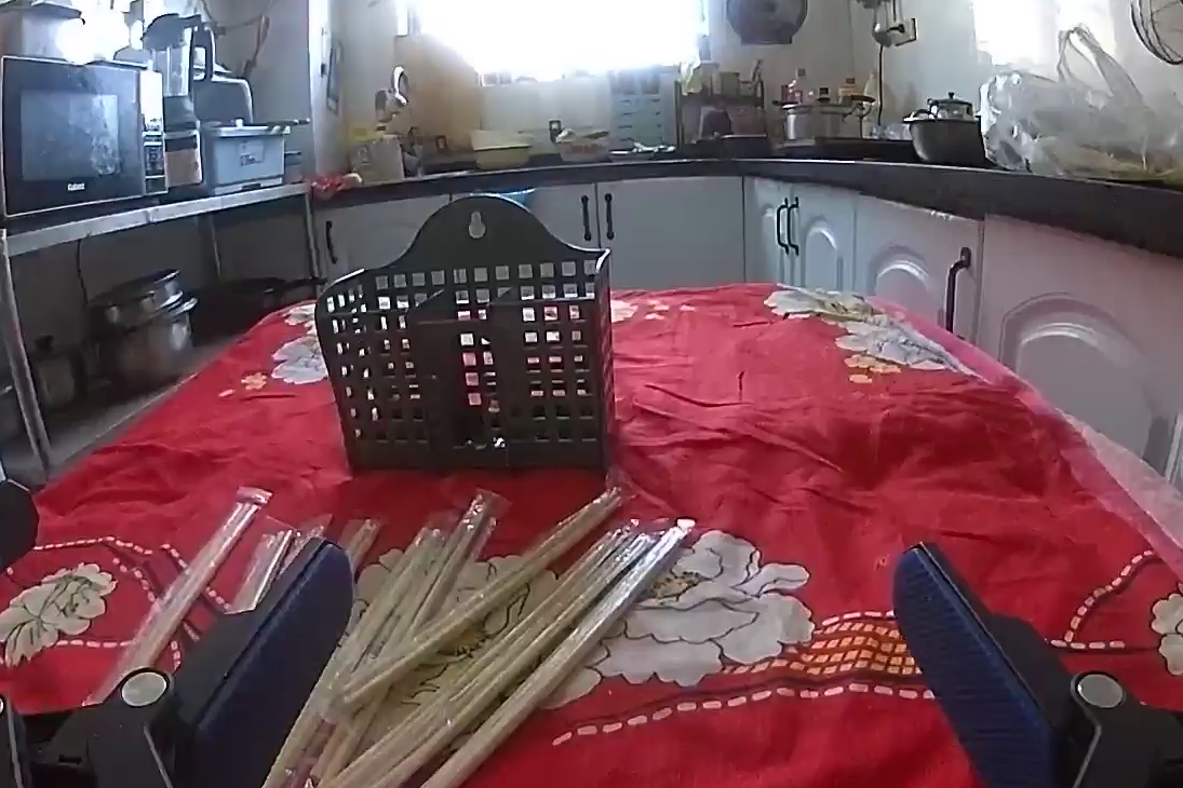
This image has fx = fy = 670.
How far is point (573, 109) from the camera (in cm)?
223.9
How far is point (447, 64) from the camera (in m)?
2.175
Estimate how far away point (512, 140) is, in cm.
211.3
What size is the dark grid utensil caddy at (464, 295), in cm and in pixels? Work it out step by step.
Physical size: about 17.3 cm
Edge pixels: (464, 199), (464, 466)
Apparent size = 466 - 199 = 267 px
